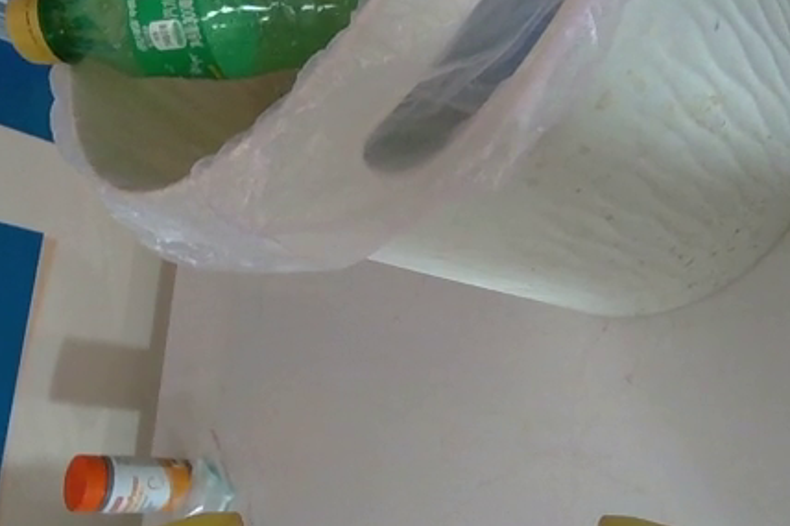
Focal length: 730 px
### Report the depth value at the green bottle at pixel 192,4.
26.9 centimeters

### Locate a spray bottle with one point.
I can't tell, because I don't see any spray bottle.

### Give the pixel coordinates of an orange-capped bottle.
137,482

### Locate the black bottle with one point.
I don't see any black bottle in this image.

